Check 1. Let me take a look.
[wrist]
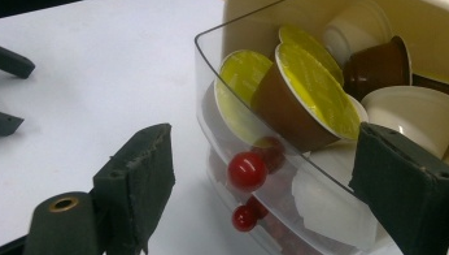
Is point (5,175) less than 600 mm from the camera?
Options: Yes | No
Yes

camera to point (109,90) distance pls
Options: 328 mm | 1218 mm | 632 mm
328 mm

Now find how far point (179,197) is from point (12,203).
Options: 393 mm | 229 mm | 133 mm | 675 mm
133 mm

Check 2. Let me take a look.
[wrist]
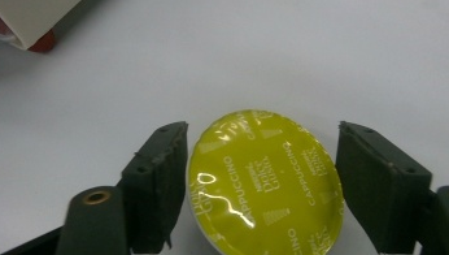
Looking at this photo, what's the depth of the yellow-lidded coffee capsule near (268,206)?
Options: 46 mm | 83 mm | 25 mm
83 mm

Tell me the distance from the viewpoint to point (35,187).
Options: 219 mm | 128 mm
128 mm

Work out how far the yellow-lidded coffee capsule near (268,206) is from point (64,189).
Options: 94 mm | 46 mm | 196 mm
94 mm

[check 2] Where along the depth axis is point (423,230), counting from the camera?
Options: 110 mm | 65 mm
65 mm

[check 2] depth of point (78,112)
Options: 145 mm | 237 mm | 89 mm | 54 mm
145 mm

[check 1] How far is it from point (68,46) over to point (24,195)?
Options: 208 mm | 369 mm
208 mm

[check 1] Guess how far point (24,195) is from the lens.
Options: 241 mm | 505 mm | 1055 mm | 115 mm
241 mm

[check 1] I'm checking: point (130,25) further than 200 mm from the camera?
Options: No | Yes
Yes

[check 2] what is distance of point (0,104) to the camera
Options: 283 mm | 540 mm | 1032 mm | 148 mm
148 mm

